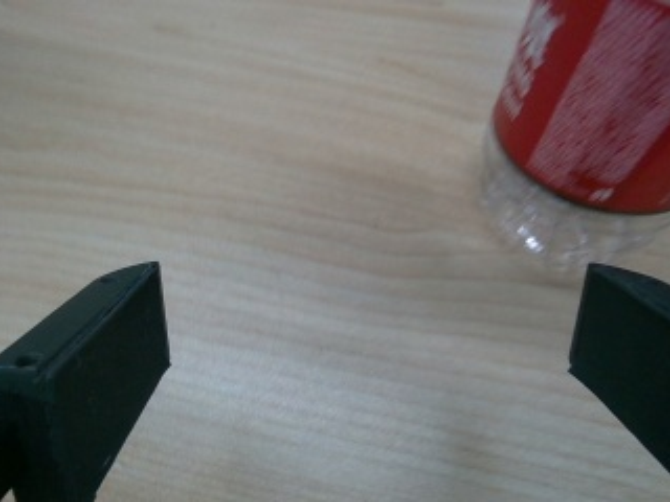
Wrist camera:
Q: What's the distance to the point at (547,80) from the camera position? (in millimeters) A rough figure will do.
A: 115 millimeters
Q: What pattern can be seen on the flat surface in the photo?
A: It has a pale wood grain pattern with wavy streaks.
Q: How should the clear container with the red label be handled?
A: Grip it gently around its sides and keep it upright, so it isn't crushed or tipped over.
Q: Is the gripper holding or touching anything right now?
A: No, the gripper's jaws are open and nothing is between them.
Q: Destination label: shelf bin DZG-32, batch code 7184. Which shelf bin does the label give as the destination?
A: Bin DZG-32
